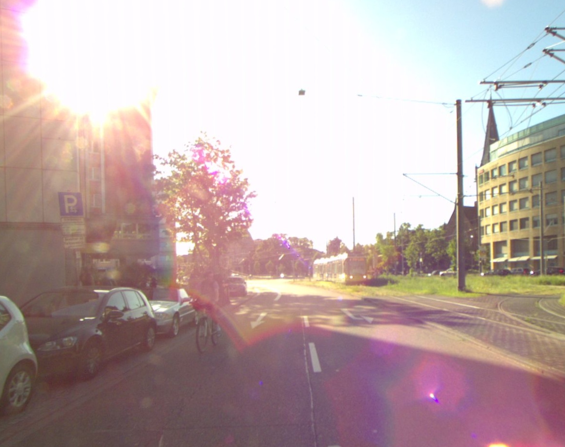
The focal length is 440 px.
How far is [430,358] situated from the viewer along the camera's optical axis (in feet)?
25.3

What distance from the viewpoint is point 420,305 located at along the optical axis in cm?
1831

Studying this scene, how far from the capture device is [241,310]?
20400 mm

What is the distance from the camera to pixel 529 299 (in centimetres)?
1938

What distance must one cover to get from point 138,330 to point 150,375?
59.1 inches

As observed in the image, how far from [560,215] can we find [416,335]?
7032cm

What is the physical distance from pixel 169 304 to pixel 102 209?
3910 centimetres

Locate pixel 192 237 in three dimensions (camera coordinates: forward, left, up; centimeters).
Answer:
(4052, 777, -142)

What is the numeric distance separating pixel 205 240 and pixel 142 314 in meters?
33.5

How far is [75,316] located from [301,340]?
503 centimetres

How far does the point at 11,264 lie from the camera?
663 inches

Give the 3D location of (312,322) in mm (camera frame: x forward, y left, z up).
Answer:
(14326, -1079, -3318)

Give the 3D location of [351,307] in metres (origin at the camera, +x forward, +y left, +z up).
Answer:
(19.37, -3.22, -3.84)

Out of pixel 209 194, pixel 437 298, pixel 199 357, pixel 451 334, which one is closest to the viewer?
pixel 199 357

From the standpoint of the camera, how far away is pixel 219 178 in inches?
1742

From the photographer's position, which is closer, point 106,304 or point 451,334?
point 106,304

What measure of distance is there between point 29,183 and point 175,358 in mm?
11548

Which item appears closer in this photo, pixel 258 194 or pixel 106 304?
pixel 106 304

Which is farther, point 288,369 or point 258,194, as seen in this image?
point 258,194

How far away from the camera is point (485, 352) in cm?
787

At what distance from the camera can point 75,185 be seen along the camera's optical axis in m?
18.0

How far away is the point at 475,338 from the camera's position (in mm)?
9072

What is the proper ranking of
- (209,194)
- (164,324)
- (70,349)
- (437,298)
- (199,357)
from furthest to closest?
(209,194)
(437,298)
(164,324)
(199,357)
(70,349)
